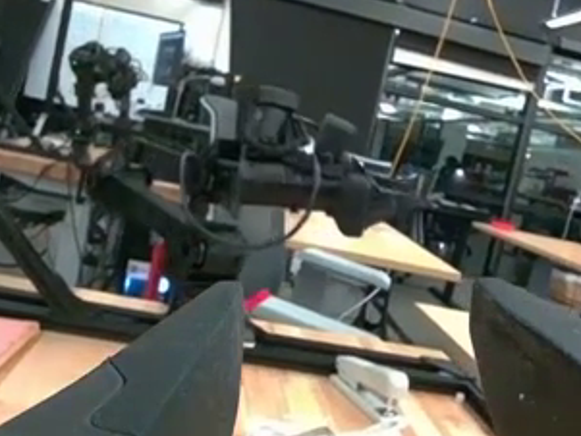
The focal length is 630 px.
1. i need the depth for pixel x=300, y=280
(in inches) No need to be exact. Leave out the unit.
66
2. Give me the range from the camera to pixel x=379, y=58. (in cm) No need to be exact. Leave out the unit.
418
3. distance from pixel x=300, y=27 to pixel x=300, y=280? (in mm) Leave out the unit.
2760
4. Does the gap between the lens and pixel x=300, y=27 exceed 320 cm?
Yes
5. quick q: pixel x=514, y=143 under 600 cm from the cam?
Yes
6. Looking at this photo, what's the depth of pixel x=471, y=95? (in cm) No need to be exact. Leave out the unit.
460
